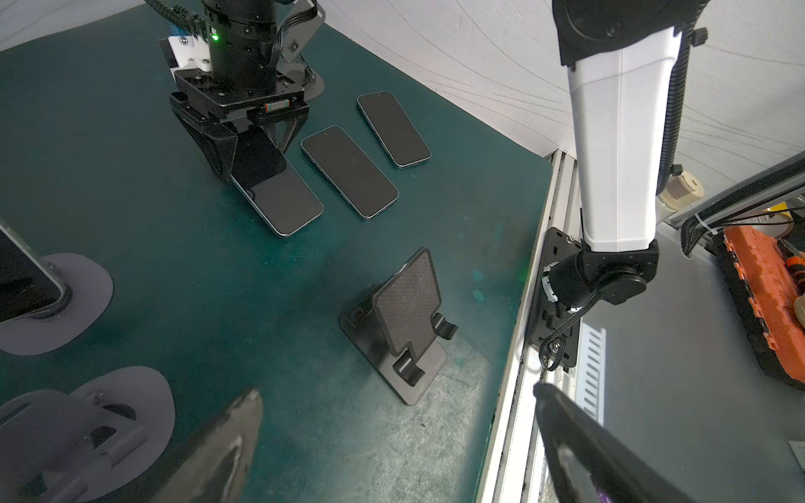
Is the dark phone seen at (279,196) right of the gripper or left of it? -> left
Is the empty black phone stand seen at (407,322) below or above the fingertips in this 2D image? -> above
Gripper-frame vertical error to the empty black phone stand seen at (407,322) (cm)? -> down 7.4
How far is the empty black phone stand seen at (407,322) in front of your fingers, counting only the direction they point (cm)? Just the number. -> 12.0
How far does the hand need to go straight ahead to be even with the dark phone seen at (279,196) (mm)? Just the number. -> 274
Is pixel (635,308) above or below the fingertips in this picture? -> above
